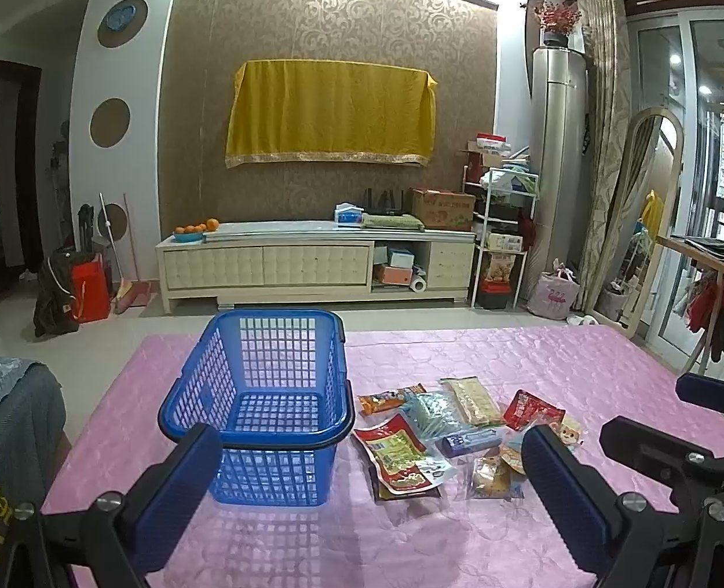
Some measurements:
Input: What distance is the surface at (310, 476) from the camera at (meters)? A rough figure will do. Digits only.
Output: 0.29
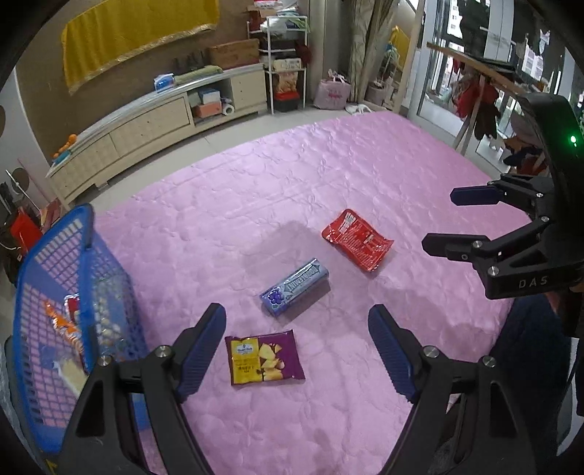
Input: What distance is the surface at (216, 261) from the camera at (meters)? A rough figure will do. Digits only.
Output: 0.27
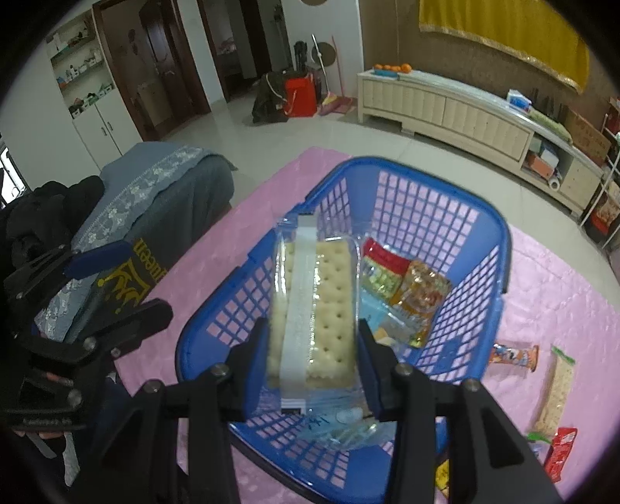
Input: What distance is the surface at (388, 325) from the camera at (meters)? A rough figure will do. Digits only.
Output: 0.21
